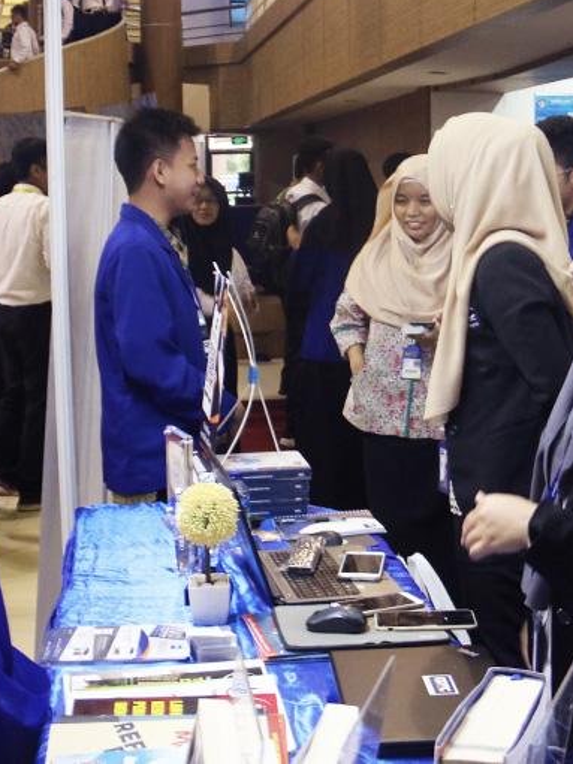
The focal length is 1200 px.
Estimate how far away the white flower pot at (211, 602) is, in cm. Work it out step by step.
Edge pixels: (211, 572), (211, 626)
Physical size ≈ 8.8 cm
Apparent size = 626 − 572 = 54 px
Depth = focal length × physical size / apparent size = 1200 × 8.8 / 54 = 195.6 cm
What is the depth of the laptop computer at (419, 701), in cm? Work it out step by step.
Edge pixels: (330, 663), (489, 663)
Physical size ≈ 21.7 cm
Apparent size = 489 − 330 = 159 px
Depth = focal length × physical size / apparent size = 1200 × 21.7 / 159 = 163.8 cm
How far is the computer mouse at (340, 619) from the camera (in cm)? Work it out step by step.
Edge pixels: (306, 620), (367, 620)
Physical size ≈ 9.4 cm
Apparent size = 367 − 306 = 61 px
Depth = focal length × physical size / apparent size = 1200 × 9.4 / 61 = 184.9 cm
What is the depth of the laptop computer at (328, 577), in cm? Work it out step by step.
Edge pixels: (264, 578), (393, 579)
Physical size ≈ 22.7 cm
Apparent size = √((393 − 264)² + (579 − 578)²) = 129 px
Depth = focal length × physical size / apparent size = 1200 × 22.7 / 129 = 211.2 cm
